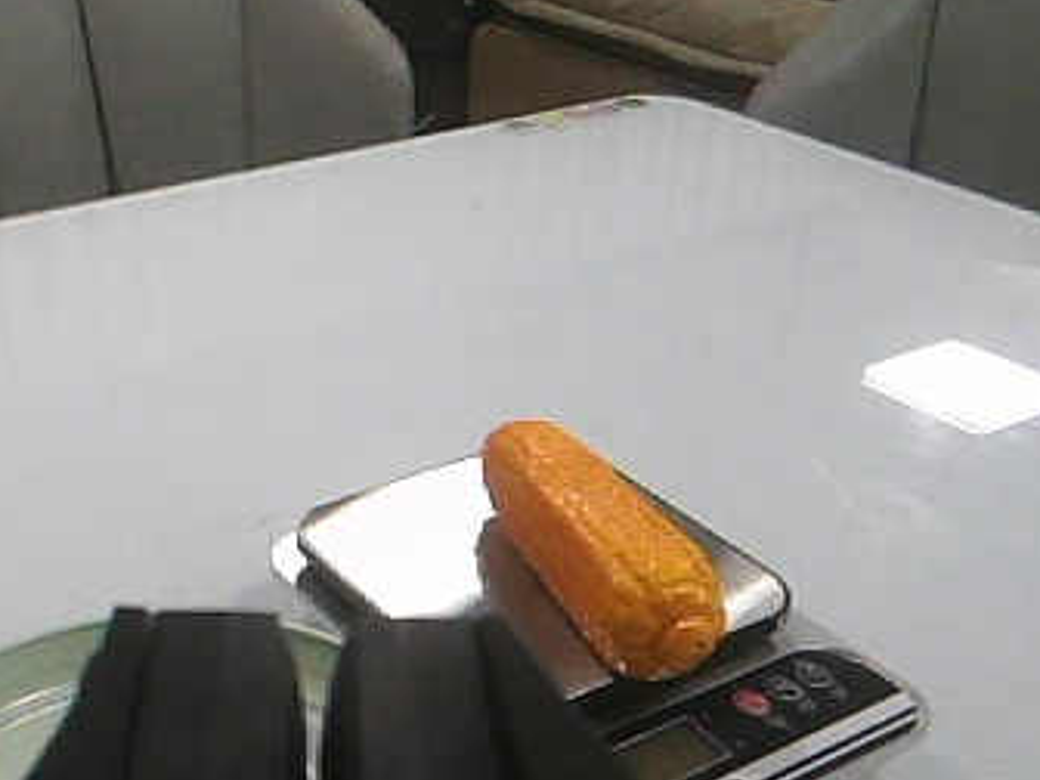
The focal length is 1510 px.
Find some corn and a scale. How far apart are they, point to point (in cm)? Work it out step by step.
Corn: pixel (636, 586), depth ≈ 47.6 cm
Scale: pixel (738, 741), depth ≈ 48.6 cm
Gap across the image ≈ 6.1 cm
Depth gap = 48.6 − 47.6 = 1.0 cm
Distance = √(gap across the image² + depth gap²) = √(6.1² + 1.0²) = 6.2 cm
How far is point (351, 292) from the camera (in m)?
0.860
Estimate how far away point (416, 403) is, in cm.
73.9
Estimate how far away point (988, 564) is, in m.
0.616
